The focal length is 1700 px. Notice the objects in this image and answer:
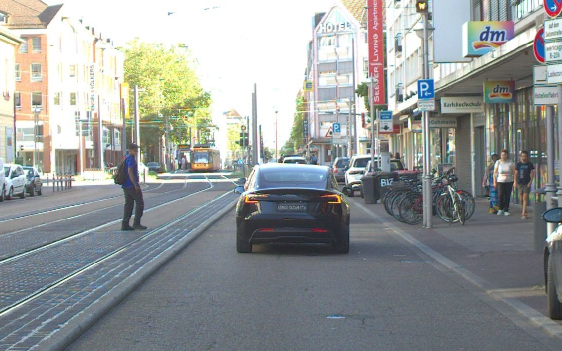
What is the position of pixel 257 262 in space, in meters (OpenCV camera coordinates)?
(-0.34, 1.27, 24.89)

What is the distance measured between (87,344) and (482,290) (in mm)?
6985

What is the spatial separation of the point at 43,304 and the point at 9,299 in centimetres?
83

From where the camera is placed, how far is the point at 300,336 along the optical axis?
47.7ft

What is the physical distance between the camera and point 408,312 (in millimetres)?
16829

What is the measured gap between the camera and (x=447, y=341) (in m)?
14.3

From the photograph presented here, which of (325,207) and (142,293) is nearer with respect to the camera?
(142,293)

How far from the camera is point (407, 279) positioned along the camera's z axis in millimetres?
21432

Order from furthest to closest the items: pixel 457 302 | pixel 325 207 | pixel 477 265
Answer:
pixel 325 207 > pixel 477 265 > pixel 457 302

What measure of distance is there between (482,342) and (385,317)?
2.39m

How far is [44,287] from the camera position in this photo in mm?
19308

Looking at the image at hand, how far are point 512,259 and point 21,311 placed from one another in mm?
10166

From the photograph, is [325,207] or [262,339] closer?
[262,339]

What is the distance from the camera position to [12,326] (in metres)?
14.7

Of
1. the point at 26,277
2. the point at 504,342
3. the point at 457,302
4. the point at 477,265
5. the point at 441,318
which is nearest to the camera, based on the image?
the point at 504,342

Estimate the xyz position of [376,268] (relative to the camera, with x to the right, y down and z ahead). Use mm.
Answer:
(1344, 1302, 23841)

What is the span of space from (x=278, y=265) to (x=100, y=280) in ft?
15.0

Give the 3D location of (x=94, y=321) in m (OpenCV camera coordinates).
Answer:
(-1.65, 1.28, 15.00)

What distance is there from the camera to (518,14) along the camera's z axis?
49290mm

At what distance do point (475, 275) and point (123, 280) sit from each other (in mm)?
5005

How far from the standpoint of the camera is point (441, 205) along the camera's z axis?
3615 centimetres

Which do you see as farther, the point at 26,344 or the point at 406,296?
the point at 406,296

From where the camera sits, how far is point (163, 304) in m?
17.7
